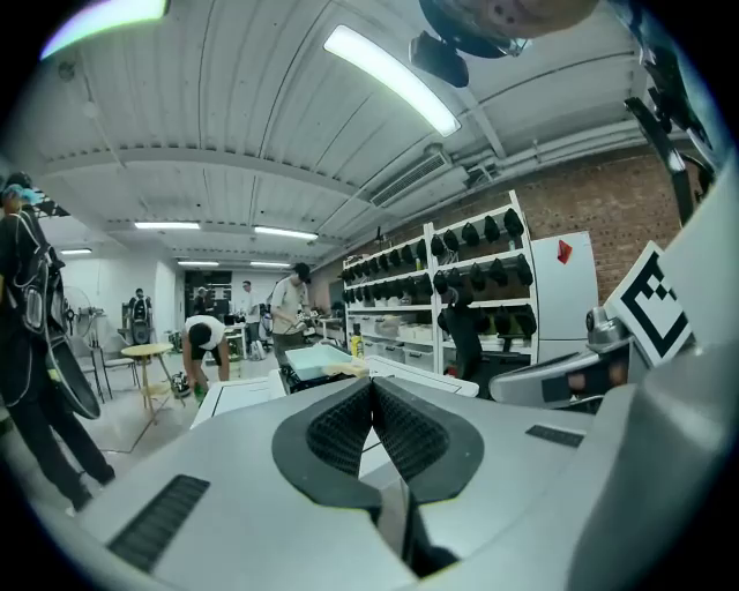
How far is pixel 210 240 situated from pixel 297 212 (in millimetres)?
2847

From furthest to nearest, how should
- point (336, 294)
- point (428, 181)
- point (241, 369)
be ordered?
point (336, 294), point (241, 369), point (428, 181)

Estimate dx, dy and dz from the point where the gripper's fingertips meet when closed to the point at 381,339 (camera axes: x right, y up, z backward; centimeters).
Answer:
(20.4, -77.4, -282.7)

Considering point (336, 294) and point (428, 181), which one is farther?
point (336, 294)

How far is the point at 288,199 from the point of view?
282.1cm

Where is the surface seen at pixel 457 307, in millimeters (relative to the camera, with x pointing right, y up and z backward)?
(774, -137, -1426)

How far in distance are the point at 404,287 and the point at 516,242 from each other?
157.8 centimetres

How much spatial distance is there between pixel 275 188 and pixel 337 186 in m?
1.075

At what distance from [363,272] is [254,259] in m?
3.923

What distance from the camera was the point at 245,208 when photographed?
282.9 centimetres

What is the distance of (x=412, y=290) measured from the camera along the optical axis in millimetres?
2284

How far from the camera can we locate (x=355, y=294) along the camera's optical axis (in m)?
3.392

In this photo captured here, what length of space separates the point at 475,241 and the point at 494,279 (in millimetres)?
458

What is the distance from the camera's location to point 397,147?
1873 mm

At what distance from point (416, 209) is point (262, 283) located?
195.79 inches

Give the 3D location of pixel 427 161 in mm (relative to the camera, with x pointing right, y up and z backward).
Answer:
(748, 1682, -1864)

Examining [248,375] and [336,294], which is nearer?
[248,375]

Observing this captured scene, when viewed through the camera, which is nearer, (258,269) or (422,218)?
(422,218)

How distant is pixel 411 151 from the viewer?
1773 millimetres

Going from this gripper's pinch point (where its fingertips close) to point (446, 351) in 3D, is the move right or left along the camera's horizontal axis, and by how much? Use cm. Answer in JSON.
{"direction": "right", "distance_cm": 97.0}

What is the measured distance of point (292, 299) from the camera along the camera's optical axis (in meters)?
1.990

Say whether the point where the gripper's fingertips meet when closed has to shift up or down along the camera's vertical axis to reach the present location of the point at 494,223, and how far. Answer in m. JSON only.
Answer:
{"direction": "up", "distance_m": 0.741}

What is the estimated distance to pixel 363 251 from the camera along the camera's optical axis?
176.40 inches

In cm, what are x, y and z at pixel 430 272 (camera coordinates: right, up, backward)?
(75.7, 23.8, -209.8)

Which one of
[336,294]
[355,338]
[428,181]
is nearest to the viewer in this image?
[355,338]

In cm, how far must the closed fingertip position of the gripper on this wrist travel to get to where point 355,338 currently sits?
76.7

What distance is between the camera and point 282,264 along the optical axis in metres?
5.228
